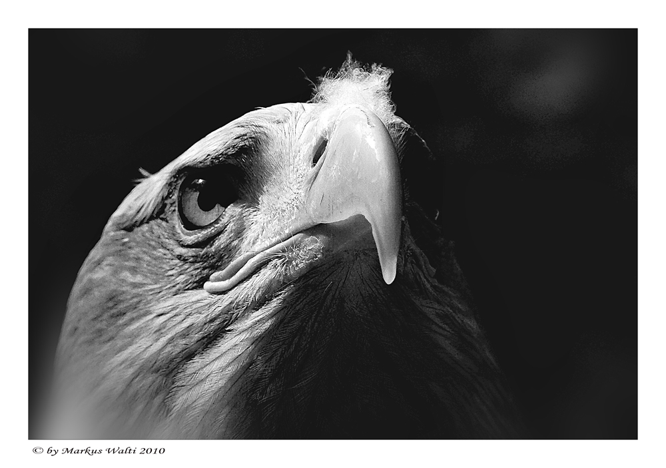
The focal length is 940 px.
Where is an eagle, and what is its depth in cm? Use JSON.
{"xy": [282, 291], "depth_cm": 28.4}
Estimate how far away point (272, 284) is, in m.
0.28
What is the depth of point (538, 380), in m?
0.34
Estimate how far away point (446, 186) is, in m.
0.33
